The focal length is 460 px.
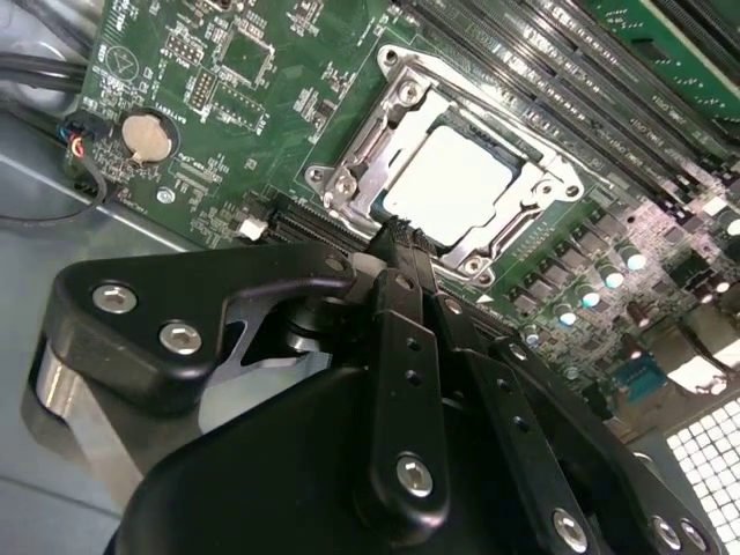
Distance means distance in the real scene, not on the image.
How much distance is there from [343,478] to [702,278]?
0.208m

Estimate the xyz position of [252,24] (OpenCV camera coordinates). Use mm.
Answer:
(-42, -91, 165)

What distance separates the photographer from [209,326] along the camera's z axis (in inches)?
2.94

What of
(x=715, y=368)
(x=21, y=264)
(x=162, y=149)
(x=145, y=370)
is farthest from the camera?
(x=715, y=368)

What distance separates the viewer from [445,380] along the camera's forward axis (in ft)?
0.338

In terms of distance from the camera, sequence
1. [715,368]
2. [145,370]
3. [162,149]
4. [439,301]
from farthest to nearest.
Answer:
[715,368], [162,149], [439,301], [145,370]

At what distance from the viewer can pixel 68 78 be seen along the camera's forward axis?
0.188 meters

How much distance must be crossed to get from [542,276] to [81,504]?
19.6 cm

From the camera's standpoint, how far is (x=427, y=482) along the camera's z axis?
0.062 m

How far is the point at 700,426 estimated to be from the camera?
0.216m

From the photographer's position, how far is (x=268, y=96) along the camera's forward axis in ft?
0.588

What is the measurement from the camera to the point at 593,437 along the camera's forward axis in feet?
0.312

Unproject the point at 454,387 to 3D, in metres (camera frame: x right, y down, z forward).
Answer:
(0.019, 0.024, 0.099)

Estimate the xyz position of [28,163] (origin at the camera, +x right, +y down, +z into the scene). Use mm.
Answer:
(-147, -48, 196)

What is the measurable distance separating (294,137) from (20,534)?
152 millimetres

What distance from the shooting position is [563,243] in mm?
208

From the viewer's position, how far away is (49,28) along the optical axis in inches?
7.15

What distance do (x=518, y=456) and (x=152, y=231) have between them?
0.192m

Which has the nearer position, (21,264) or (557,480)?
(557,480)

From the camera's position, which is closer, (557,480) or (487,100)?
(557,480)

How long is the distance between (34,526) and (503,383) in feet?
0.393

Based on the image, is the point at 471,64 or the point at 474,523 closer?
the point at 474,523

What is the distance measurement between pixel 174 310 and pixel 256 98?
13.1 centimetres
